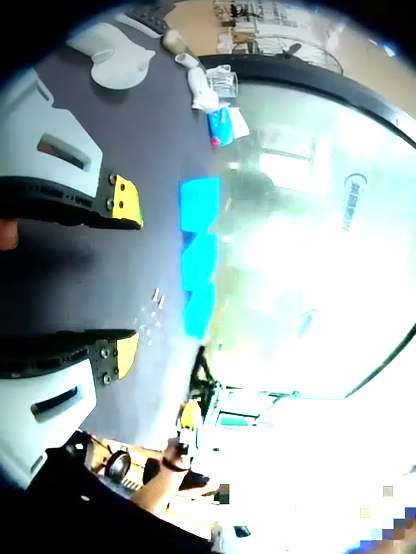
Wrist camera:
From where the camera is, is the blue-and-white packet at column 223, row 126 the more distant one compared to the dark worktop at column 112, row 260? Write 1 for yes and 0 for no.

1

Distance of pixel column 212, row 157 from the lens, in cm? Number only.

53.9

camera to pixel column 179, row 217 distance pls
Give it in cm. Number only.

42.1

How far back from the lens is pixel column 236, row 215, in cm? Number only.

64.5

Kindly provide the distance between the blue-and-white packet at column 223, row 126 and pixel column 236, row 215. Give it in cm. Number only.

33.3

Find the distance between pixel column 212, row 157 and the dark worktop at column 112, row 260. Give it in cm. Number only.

54.3

